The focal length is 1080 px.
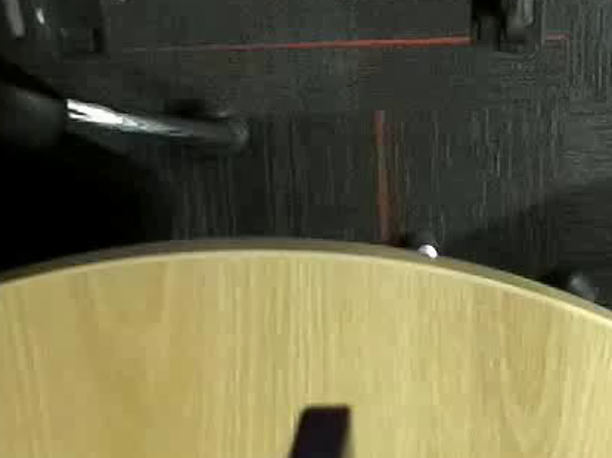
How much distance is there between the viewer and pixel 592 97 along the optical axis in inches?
51.79

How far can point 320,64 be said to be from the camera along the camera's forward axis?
1.31 m

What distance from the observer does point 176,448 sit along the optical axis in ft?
1.85

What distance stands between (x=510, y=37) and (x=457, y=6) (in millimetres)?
857

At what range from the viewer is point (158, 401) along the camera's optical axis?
559 mm

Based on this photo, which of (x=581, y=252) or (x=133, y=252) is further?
(x=581, y=252)

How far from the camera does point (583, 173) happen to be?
1.34 meters

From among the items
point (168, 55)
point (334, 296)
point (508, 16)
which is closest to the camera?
point (508, 16)

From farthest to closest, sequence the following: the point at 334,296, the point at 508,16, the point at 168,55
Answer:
the point at 168,55
the point at 334,296
the point at 508,16

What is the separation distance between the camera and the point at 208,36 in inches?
51.44

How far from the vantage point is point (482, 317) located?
0.55 meters

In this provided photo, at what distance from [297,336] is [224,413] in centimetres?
5.6

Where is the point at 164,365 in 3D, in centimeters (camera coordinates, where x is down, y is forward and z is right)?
(7.0, 55.5, -7.1)

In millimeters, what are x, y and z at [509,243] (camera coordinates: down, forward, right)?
(18, 1358, 259)

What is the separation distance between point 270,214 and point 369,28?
25.4 centimetres

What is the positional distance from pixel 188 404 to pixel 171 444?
0.02 metres

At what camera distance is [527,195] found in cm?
134.5

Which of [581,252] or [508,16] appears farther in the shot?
[581,252]

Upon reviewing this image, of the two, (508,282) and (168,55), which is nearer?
(508,282)

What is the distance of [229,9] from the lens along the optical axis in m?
1.30

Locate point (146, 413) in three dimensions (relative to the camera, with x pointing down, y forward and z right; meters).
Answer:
(0.095, 0.561, -0.081)

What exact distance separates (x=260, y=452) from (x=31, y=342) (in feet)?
0.41

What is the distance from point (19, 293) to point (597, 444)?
0.31 meters
